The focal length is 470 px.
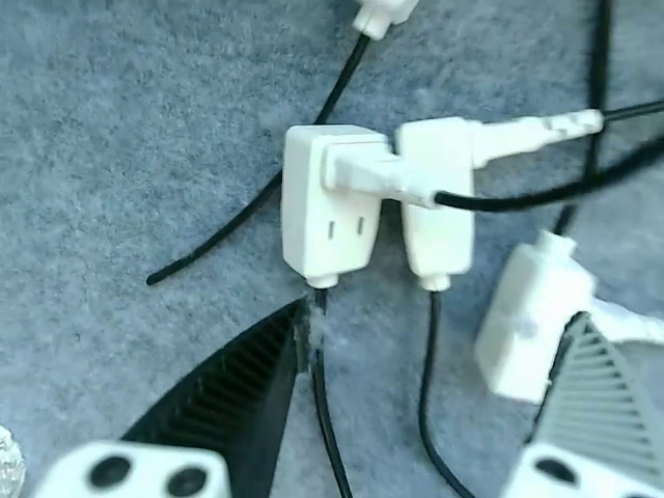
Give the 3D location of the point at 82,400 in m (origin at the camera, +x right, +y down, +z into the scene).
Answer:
(-0.119, 0.071, 0.225)

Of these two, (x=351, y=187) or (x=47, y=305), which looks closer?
(x=351, y=187)

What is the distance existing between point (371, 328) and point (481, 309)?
0.043 m

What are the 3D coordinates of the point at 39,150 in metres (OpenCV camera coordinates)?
(-0.119, -0.042, 0.193)

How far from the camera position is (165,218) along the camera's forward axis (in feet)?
0.628

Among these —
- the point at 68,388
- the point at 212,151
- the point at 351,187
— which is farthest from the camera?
the point at 68,388

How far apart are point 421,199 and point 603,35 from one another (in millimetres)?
85

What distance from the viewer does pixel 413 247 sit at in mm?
153

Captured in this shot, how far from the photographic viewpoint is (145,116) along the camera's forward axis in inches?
7.08

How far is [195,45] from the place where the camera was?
169 millimetres

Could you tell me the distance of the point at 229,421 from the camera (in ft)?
0.295

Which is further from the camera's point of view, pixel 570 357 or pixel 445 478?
pixel 445 478

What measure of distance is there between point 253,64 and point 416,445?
0.165 meters

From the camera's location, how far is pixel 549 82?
154 mm

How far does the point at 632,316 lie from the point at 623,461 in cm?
9.6

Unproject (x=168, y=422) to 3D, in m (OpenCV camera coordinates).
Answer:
(-0.030, 0.031, 0.086)

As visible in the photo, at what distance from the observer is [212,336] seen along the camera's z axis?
0.203 m

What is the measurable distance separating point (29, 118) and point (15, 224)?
4.7 centimetres

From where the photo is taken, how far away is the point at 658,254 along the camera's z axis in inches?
6.48

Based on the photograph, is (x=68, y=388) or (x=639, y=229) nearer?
(x=639, y=229)

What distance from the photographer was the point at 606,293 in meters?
0.171

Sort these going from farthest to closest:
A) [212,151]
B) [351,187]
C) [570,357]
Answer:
[212,151] > [351,187] > [570,357]

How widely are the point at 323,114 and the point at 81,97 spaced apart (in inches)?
3.79
